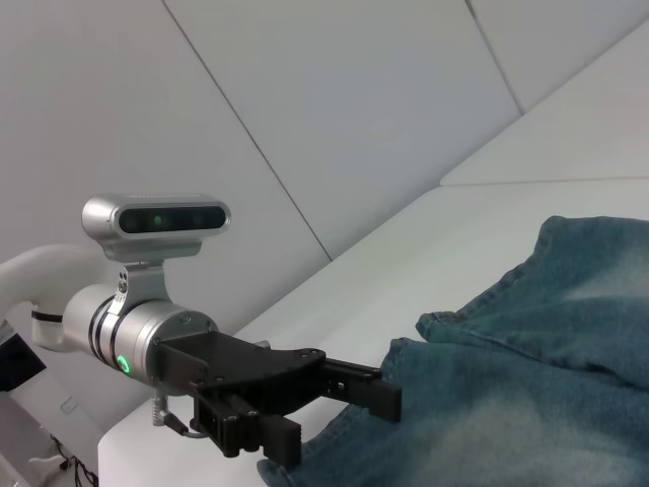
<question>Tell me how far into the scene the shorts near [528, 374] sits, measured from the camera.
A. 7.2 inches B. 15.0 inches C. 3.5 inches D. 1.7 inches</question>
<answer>B.</answer>
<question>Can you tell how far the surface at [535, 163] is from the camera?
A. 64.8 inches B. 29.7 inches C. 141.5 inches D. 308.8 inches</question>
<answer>B.</answer>
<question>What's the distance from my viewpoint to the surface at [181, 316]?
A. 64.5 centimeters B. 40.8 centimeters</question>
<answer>B.</answer>
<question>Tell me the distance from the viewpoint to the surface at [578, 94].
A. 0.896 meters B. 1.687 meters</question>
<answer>A.</answer>
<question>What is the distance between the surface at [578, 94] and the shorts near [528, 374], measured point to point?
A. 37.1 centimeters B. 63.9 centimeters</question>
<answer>B.</answer>
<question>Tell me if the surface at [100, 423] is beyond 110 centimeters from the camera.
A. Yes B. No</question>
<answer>B.</answer>
